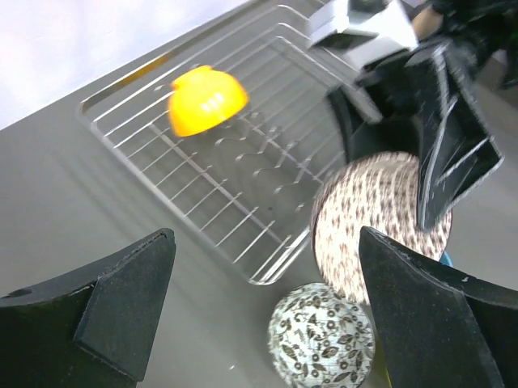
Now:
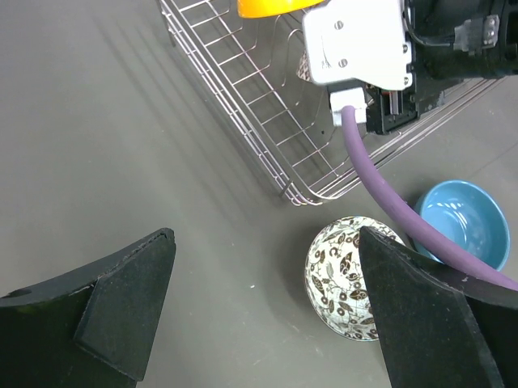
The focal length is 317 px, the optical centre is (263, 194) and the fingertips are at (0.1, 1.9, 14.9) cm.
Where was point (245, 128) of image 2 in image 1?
[200, 225]
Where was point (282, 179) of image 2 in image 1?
[239, 264]
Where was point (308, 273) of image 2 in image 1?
[273, 346]
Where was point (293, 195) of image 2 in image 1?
[251, 276]
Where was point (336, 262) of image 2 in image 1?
[303, 326]
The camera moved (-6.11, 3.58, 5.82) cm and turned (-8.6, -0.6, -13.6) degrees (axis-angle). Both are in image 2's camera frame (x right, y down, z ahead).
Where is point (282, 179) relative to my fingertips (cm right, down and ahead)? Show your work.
Same point in image 1: (239, 264)
Lens distortion: small
With the camera's turn undone = (239, 264) rotated by (8.6, 0.6, 13.6) degrees = (233, 209)
Shift in x = 233 - 282 = -49 px
Pixels from centre = 233 - 263 = -30 px
Depth = (focal length * move right - pixels from centre * move ahead) / shift = (317 * (-6.11) - (-30) * 5.82) / (-49) = (-1936.87 - (-174.6)) / (-49) = -1762.27 / (-49) = 36.0 cm
Right of the camera = (x - centre x) * depth / focal length = (282 - 263) * 36.0 / 317 = 2.2 cm
Down from the camera = (y - centre y) * depth / focal length = (179 - 194) * 36.0 / 317 = -1.7 cm
From the fingertips = (right, down, depth) - fingertips = (2.2, -1.7, 36.0) - (0.1, 1.9, 14.9) = (2.1, -3.6, 21.1) cm
Between the fingers? no
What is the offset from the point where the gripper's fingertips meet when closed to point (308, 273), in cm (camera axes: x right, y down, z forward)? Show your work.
Same point in image 1: (273, 346)
Lens distortion: small
With the camera's turn undone = (273, 346) rotated by (8.6, 0.6, 13.6) degrees = (247, 290)
Shift in x = 247 - 308 = -61 px
Pixels from centre = 247 - 263 = -16 px
Depth = (focal length * move right - pixels from centre * move ahead) / shift = (317 * (-6.11) - (-16) * 5.82) / (-61) = (-1936.87 - (-93.12)) / (-61) = -1843.75 / (-61) = 30.2 cm
Right of the camera = (x - centre x) * depth / focal length = (308 - 263) * 30.2 / 317 = 4.3 cm
Down from the camera = (y - centre y) * depth / focal length = (273 - 194) * 30.2 / 317 = 7.5 cm
From the fingertips = (right, down, depth) - fingertips = (4.3, 7.5, 30.2) - (0.1, 1.9, 14.9) = (4.2, 5.6, 15.3) cm
Between the fingers? no
